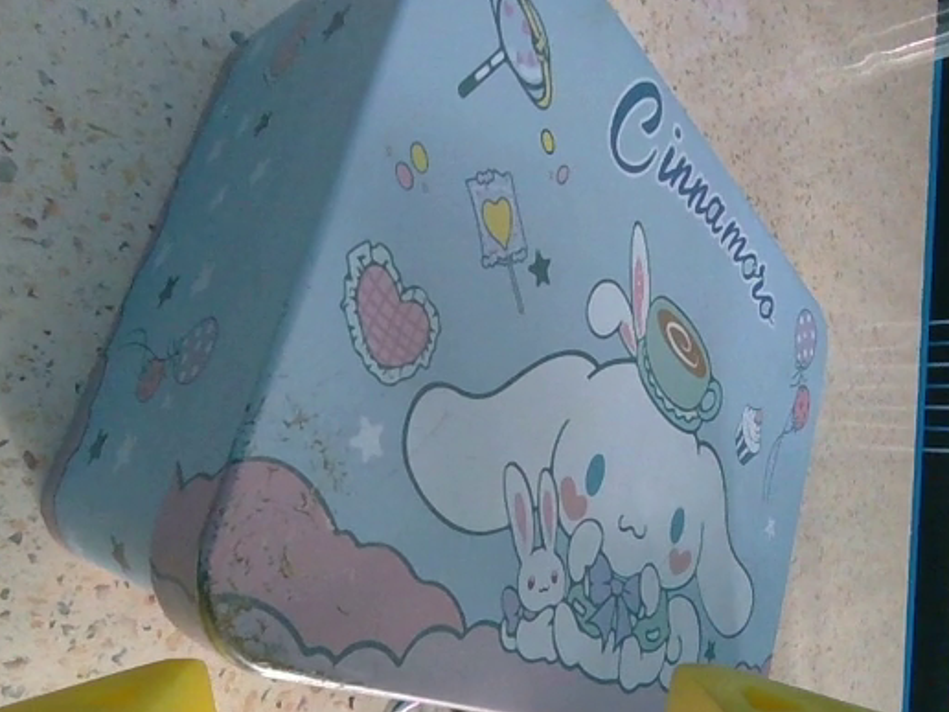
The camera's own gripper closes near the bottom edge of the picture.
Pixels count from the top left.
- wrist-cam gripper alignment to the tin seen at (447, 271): 0.0 inches right / 1.8 inches up
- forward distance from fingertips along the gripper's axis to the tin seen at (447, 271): 1.5 inches
